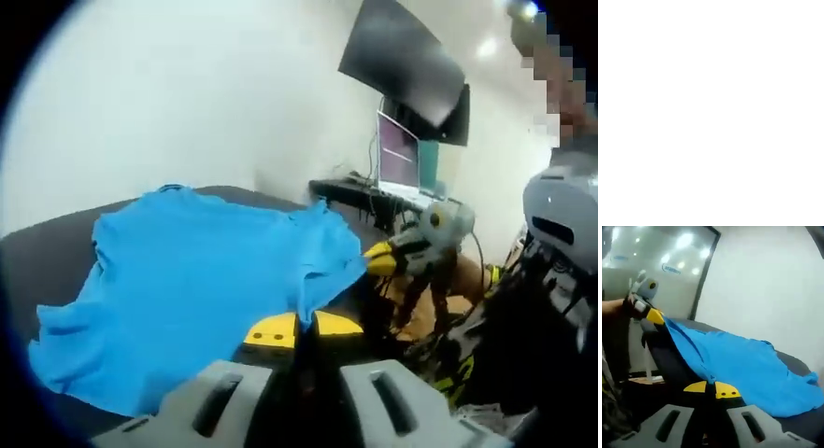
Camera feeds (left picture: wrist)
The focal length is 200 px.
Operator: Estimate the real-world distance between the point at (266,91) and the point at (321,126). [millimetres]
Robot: 544 mm
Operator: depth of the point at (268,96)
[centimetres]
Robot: 80.5 cm
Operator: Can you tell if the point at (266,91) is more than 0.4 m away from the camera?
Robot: Yes
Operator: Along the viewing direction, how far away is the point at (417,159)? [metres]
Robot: 0.714 m
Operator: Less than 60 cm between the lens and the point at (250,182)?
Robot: No
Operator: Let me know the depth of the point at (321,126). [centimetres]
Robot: 123.1 cm
